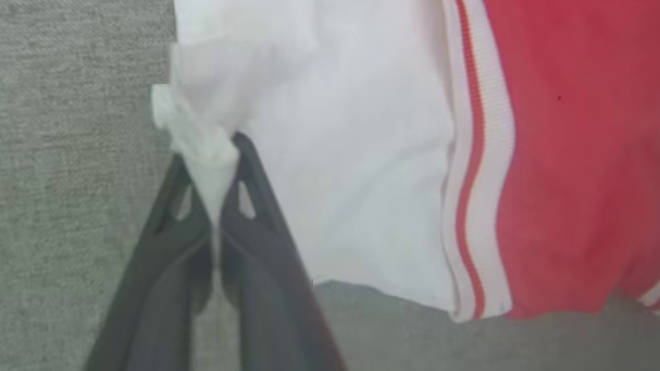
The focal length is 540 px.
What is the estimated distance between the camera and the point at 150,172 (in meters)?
0.130

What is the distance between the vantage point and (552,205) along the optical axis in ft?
0.519

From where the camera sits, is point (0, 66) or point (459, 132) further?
point (459, 132)

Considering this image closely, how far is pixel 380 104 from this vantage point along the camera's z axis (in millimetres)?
142

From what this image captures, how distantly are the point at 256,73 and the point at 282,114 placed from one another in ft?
0.041

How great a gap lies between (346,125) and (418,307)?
5.8 cm

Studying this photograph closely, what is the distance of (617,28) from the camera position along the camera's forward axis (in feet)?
0.549

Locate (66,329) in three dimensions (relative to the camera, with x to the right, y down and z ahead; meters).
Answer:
(-0.063, 0.035, 0.125)

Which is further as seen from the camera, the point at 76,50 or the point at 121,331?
the point at 76,50

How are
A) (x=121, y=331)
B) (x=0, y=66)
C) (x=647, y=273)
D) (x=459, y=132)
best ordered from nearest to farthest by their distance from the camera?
(x=121, y=331), (x=0, y=66), (x=459, y=132), (x=647, y=273)

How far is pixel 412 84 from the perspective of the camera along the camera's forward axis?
145 millimetres

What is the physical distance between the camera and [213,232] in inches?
3.15

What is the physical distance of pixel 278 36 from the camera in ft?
0.436

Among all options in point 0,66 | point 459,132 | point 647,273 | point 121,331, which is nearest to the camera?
point 121,331

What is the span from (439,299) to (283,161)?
59mm

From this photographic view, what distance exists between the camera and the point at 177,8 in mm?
129

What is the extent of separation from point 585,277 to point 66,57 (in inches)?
5.95

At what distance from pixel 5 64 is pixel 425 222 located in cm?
11.5

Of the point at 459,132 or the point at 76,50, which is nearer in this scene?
the point at 76,50

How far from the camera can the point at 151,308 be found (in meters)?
0.066

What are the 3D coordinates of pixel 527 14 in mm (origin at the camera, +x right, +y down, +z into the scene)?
(55, -48, 154)

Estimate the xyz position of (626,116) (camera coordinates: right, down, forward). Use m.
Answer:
(0.085, -0.020, 0.166)

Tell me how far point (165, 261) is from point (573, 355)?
15.3 centimetres
